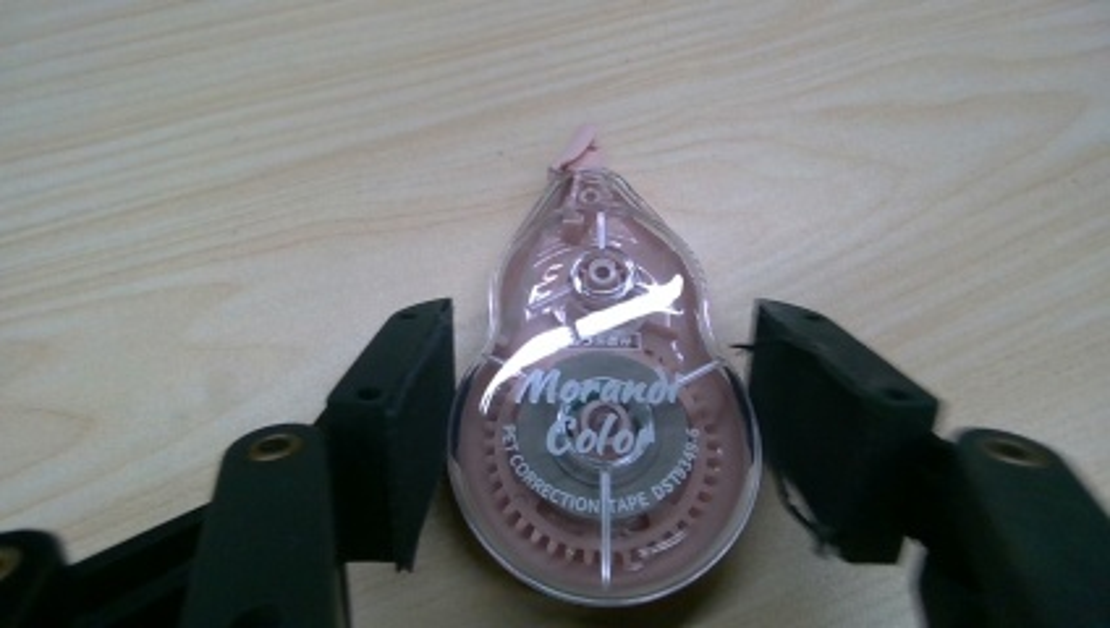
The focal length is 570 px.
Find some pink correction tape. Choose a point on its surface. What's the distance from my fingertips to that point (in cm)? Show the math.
Where the fingertips would meet: pixel (603, 352), depth ≈ 11.4 cm
Pink correction tape: pixel (603, 464), depth ≈ 7.5 cm
Forward = object depth − fingertip depth = 7.5 − 11.4 = -3.9 cm
Right of the fingertips ≈ -0.3 cm
Down from the fingertips ≈ 1.2 cm
Straight-line distance = √(forward² + right² + down²) = √((-3.9)² + (-0.3)² + 1.2²) = 4.1 cm
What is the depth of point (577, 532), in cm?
7.7
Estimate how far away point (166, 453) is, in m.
0.107
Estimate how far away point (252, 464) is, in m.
0.063
